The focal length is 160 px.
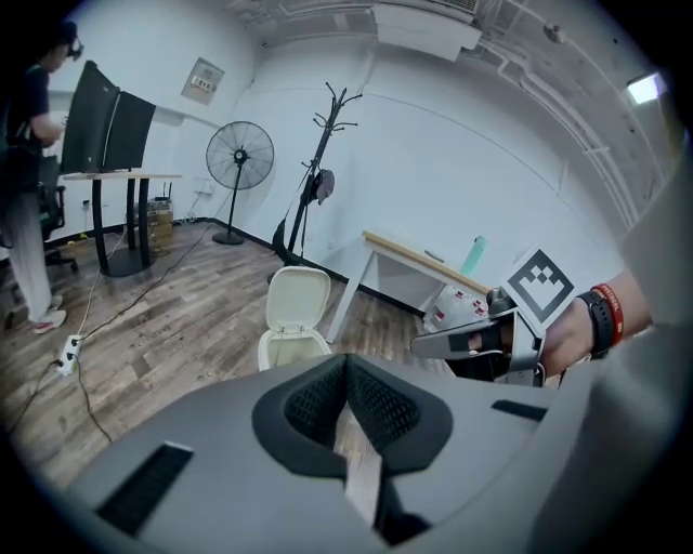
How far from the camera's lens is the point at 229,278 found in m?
1.401

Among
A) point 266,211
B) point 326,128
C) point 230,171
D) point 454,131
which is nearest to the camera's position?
point 326,128

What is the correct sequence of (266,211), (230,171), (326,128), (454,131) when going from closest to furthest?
(326,128) → (454,131) → (230,171) → (266,211)

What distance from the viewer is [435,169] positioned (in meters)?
1.626

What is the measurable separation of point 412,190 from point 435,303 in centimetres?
142.8

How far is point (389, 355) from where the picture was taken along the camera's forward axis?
131.6cm

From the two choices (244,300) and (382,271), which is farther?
(382,271)

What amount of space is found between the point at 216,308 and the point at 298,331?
926mm

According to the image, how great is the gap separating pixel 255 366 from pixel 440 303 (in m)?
2.004

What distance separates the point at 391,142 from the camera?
1645mm

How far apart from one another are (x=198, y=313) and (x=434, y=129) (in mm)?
2962

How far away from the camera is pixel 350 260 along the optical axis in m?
2.140

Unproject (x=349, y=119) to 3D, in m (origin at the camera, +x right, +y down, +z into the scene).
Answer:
(0.018, -1.923, 1.656)

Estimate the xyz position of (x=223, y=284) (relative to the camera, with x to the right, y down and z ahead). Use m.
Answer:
(-1.132, 0.117, 1.303)

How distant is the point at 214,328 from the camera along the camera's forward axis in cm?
89.2

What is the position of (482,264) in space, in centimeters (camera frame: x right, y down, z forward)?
(172.2, -8.6, 177.8)

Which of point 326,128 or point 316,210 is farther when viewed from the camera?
point 316,210

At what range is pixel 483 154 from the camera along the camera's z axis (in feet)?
4.650

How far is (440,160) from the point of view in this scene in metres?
1.584

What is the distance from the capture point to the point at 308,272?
0.497 metres

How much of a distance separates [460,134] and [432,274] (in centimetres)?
199.2

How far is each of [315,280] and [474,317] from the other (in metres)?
1.821

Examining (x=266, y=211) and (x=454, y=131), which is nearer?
(x=454, y=131)
